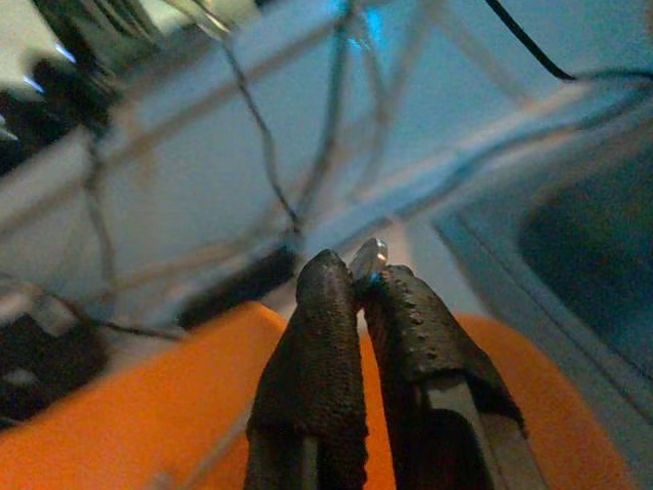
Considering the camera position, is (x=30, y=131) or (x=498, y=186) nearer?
(x=498, y=186)

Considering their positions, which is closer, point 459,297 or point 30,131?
point 459,297

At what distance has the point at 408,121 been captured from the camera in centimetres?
40.6

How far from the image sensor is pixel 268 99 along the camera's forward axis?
397 millimetres

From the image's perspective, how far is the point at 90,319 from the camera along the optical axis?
49.3 centimetres

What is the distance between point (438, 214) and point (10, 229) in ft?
1.544

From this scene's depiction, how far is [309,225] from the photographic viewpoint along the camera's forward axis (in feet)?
1.462

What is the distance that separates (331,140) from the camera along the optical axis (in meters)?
0.412

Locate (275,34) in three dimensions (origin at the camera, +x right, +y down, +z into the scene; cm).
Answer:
(-4.6, -18.9, 37.2)

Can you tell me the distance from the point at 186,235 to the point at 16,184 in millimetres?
181

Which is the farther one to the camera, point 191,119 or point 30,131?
point 30,131

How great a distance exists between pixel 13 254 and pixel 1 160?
111mm

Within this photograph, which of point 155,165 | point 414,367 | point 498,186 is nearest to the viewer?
point 414,367

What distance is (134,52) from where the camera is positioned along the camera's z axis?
357 millimetres

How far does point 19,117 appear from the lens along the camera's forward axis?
1.579ft

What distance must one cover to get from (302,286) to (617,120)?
38.9 cm

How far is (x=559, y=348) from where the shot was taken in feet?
0.578

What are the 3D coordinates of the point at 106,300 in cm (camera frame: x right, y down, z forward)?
(-26.1, 6.6, 49.4)

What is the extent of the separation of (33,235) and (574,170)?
0.551 metres

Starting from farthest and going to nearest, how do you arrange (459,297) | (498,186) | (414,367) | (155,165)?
(155,165) → (498,186) → (459,297) → (414,367)

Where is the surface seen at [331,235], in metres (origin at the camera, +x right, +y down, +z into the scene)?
(0.005, -0.010, 0.439)

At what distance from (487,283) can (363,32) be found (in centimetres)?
25.4

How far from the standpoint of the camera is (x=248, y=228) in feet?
1.479
